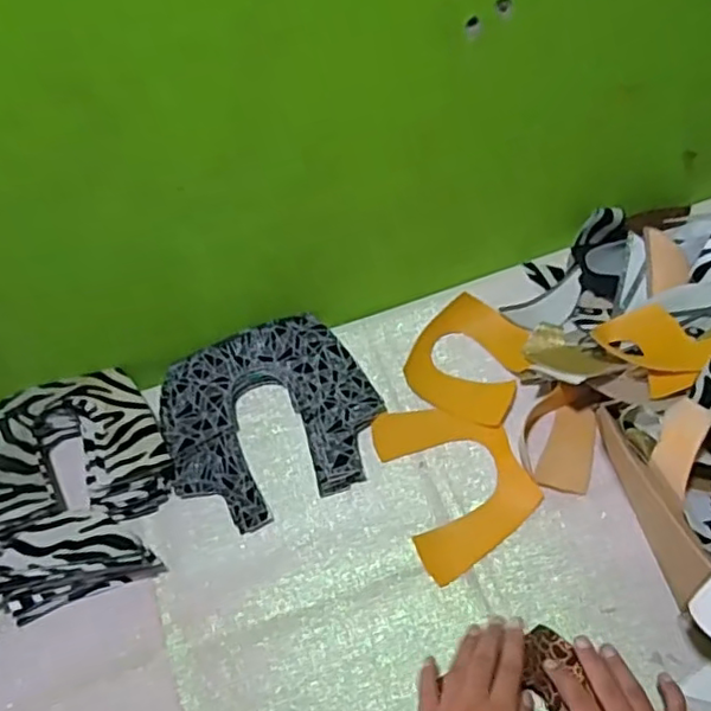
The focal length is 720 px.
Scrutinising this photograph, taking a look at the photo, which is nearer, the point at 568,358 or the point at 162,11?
the point at 162,11

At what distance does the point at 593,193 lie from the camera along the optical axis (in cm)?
74.6

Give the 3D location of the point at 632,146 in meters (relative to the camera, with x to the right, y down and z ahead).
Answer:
(0.270, -0.197, 0.708)

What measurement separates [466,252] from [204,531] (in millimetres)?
371

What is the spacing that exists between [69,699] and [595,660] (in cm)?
43.1

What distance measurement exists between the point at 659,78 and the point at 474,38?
0.618ft

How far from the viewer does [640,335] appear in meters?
0.630

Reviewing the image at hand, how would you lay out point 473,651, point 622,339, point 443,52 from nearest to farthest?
point 473,651 → point 443,52 → point 622,339

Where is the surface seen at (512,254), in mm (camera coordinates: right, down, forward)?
(168, -102, 770)

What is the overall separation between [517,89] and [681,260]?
21.9 cm

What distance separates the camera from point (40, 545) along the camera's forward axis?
2.016ft

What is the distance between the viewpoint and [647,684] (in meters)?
0.512

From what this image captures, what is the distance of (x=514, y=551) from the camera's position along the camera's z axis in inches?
23.53

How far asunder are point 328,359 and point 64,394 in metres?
0.246

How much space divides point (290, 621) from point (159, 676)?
0.114 meters

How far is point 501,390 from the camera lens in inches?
26.97

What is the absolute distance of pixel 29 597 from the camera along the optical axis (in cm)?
63.3

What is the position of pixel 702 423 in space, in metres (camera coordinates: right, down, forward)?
(0.252, 0.049, 0.493)

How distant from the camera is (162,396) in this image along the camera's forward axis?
28.60 inches

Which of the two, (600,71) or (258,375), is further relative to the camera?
(258,375)

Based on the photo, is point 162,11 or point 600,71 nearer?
point 162,11

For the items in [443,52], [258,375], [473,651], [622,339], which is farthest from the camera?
[258,375]

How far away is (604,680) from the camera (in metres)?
0.474
